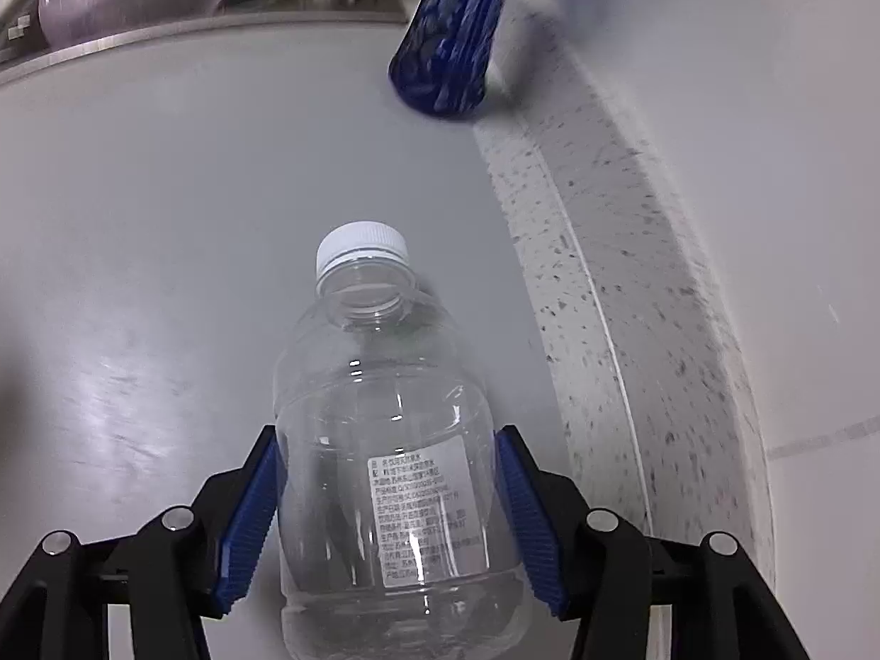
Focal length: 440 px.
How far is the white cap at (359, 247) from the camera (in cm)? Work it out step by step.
True span ≈ 2.9 cm
Edge pixels: (317, 255), (405, 239)
Apparent span = sqrt((405 - 317)^2 + (255 - 239)^2) = 89 px
Distance = focal length * true span / apparent span = 440 * 2.9 / 89 = 14.3 cm
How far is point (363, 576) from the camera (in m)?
0.088
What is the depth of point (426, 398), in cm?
10.9
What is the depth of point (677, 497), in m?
0.128
